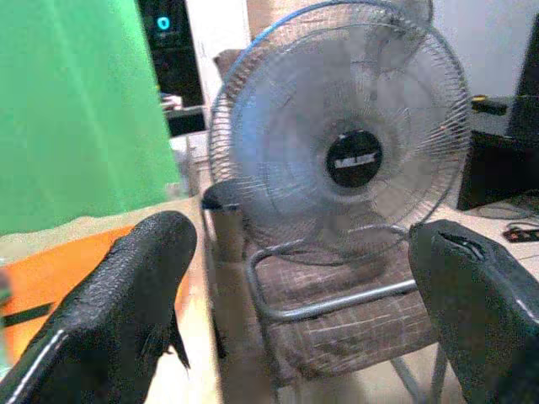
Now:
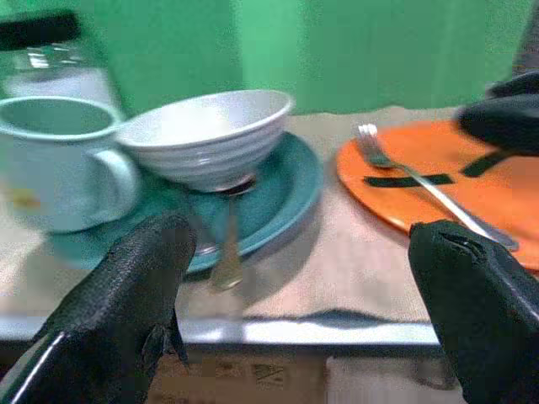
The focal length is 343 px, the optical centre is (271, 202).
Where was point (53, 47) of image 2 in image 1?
out of view
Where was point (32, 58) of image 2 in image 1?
out of view
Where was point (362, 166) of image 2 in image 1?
out of view
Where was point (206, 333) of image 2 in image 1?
out of view
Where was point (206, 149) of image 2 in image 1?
out of view
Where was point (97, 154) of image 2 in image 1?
out of view
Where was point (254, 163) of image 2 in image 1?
out of view
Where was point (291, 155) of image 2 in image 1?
out of view
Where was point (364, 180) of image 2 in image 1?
out of view
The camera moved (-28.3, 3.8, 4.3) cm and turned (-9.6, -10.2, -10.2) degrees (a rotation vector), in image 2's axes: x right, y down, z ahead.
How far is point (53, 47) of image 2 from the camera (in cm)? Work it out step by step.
In image 1: out of view, so can't triangulate
Estimated depth ≈ 33.4 cm
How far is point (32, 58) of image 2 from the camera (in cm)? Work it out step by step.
In image 1: out of view, so can't triangulate
Estimated depth ≈ 33.0 cm
